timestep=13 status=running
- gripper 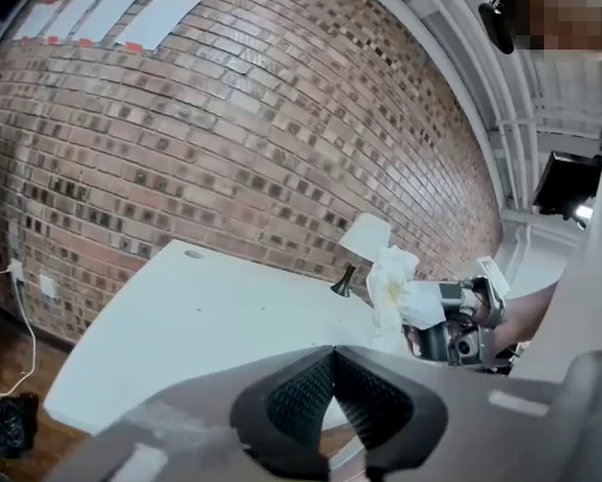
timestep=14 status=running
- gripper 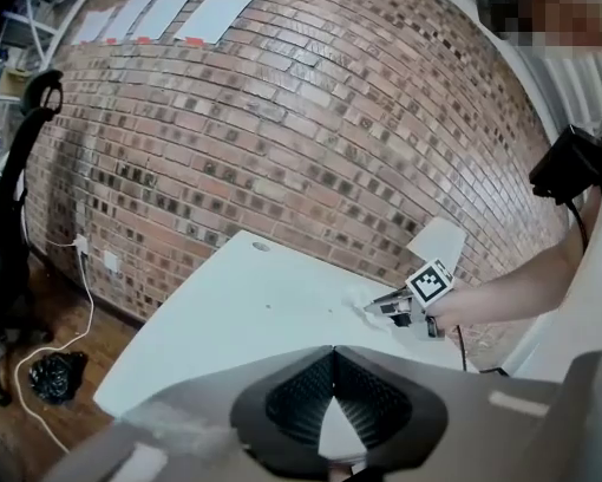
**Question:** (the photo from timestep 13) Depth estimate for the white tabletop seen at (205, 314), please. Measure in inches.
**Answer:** 12.2

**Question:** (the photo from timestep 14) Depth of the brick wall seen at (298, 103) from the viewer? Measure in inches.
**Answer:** 21.1

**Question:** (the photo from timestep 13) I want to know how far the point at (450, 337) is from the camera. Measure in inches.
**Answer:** 6.1

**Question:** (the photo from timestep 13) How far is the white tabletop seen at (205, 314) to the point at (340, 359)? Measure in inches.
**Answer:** 12.1

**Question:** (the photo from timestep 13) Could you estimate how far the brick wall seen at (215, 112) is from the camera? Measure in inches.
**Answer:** 21.0

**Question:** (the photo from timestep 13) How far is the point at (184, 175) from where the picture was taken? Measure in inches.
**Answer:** 22.0

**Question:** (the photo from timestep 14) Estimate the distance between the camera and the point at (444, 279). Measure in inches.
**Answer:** 10.0

